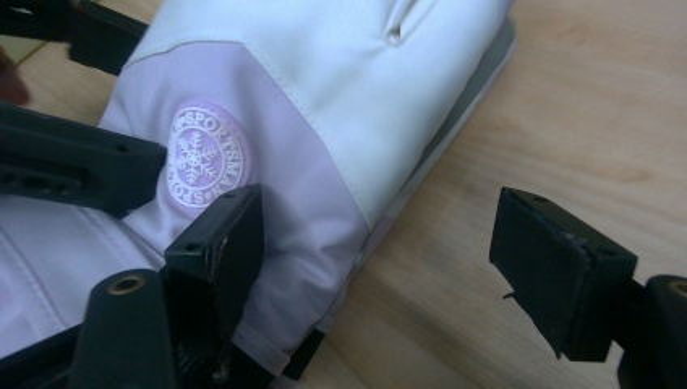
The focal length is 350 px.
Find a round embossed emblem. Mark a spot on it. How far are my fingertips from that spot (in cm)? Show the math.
Where the fingertips would meet: at (370, 214), depth ≈ 11.2 cm
Round embossed emblem: at (208, 158), depth ≈ 9.1 cm
Ahead = object depth - fingertip depth = 9.1 - 11.2 = -2.1 cm
Right of the fingertips ≈ -4.4 cm
Down from the fingertips ≈ -1.6 cm
Straight-line distance = sqrt(ahead^2 + right^2 + down^2) = sqrt((-2.1)^2 + (-4.4)^2 + (-1.6)^2) = 5.1 cm
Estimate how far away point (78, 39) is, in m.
0.138
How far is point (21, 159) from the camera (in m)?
0.090
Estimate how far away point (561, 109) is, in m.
0.145
